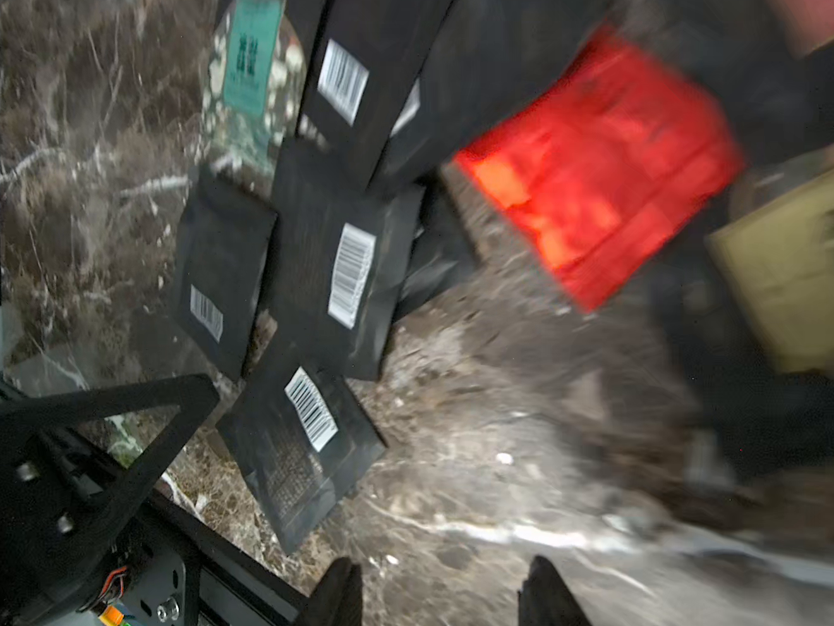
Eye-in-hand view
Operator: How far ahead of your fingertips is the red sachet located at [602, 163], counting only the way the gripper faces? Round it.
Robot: ~6 cm.
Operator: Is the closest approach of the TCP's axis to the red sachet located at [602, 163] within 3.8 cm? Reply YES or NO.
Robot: NO.
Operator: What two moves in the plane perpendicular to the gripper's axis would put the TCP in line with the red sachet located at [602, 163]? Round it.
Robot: 5 cm right and 7 cm up.
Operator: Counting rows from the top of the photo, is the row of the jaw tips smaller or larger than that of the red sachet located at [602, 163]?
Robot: Larger.
